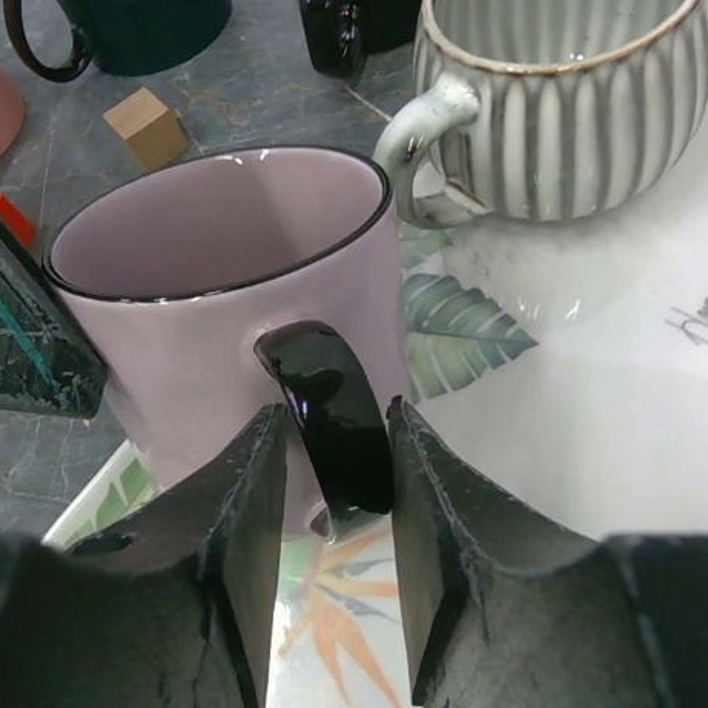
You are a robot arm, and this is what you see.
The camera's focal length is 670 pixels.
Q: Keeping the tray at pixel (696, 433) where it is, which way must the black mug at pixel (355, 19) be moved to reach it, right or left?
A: right
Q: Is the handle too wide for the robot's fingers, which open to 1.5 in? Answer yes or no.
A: No
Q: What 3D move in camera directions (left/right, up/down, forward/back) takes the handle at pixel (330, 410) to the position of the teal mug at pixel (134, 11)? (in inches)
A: 4.0 to the left, 7.1 up, 8.0 forward
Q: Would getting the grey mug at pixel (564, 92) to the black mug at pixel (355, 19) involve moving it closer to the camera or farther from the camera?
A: farther
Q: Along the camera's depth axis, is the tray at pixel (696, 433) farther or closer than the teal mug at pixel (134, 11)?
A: closer
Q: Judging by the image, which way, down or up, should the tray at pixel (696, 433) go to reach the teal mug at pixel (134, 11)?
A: up
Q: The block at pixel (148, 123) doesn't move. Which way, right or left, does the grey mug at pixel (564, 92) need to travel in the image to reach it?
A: left
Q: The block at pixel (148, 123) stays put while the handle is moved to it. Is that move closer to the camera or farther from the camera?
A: farther
